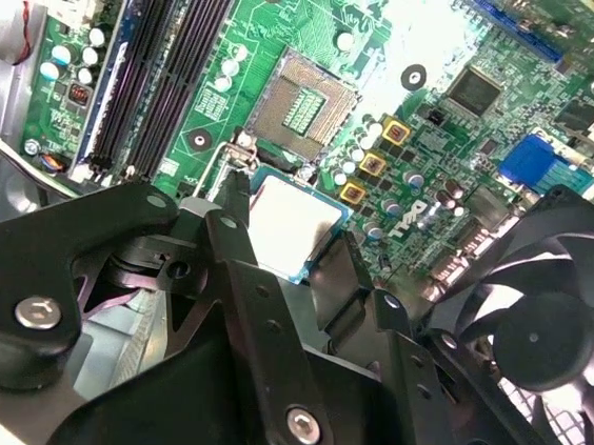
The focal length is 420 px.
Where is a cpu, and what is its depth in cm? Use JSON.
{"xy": [294, 223], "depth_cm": 15.0}
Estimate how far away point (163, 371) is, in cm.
6.9
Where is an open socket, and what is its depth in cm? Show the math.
Position in the image: (304, 105)
Edge pixels: (279, 146), (325, 71)
Size in pixels = √((325 - 279)² + (146 - 71)²) = 88 px
True size ≈ 4.1 cm
Depth = focal length · true size / size in pixels = 420 · 4.1 / 88 = 19.6 cm
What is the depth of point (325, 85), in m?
0.19
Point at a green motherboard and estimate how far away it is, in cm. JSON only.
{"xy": [278, 32], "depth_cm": 18.3}
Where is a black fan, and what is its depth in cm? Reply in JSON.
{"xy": [541, 337], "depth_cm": 14.8}
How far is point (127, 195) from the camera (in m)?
0.10
